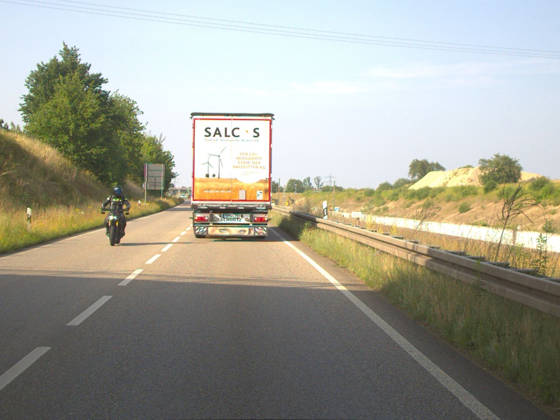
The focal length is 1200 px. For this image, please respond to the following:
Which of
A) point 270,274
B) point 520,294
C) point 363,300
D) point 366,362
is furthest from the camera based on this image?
point 270,274

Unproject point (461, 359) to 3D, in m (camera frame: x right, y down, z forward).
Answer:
(1.73, 1.41, 11.42)

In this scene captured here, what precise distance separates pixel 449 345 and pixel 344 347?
109 cm

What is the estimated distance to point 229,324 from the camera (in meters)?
14.2

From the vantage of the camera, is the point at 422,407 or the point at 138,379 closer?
the point at 422,407

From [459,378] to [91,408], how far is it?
3.28m

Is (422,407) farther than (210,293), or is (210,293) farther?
(210,293)

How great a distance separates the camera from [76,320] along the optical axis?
563 inches

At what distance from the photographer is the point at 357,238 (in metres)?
29.3

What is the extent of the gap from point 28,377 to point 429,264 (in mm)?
8770

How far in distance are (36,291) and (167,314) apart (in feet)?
13.7

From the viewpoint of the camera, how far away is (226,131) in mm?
37049

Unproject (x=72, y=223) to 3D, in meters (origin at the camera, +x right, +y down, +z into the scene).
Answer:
(-7.44, 0.48, 42.91)

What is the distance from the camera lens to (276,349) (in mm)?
11938

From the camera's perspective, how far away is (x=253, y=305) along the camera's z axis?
16545mm

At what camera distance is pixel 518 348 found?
10.7 m

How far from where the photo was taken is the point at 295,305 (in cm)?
1653

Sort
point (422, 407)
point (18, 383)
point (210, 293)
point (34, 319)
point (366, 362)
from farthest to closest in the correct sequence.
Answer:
point (210, 293)
point (34, 319)
point (366, 362)
point (18, 383)
point (422, 407)

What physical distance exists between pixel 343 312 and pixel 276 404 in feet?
22.3

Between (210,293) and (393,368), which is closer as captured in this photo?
(393,368)

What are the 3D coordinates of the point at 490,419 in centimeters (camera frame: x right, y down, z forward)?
(146, 145, 839)

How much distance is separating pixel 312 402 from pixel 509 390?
5.58ft

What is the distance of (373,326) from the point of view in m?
14.1
